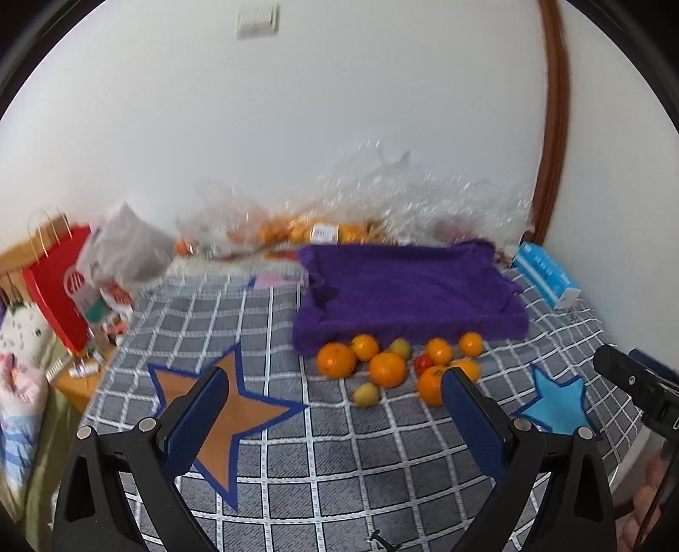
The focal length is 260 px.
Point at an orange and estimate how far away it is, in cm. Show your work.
Location: (387, 370)
Opposite edges: (368, 370), (407, 370)
Size in the image = 407 - 368 = 39 px
Actual size ≈ 4.1 cm
Depth = focal length * actual size / size in the image = 260 * 4.1 / 39 = 27.3 cm
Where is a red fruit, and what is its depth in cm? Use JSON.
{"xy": [420, 363], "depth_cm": 27.8}
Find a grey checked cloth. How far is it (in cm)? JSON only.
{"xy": [338, 472], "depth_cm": 18.7}
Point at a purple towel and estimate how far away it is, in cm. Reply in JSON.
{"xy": [385, 292], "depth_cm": 40.0}
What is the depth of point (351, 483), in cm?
17.9
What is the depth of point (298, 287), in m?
0.398
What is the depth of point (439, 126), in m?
0.475
